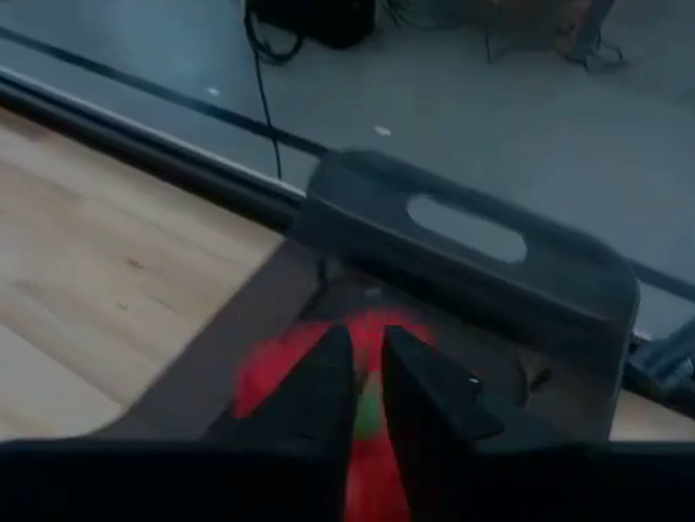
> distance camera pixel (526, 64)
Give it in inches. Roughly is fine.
85 in
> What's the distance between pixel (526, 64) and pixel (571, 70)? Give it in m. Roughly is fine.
0.20 m
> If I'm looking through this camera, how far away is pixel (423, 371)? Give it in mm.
81 mm
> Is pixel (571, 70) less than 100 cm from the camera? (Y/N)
N
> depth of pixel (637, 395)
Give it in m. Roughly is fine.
0.24 m
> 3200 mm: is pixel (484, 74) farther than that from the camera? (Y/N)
N
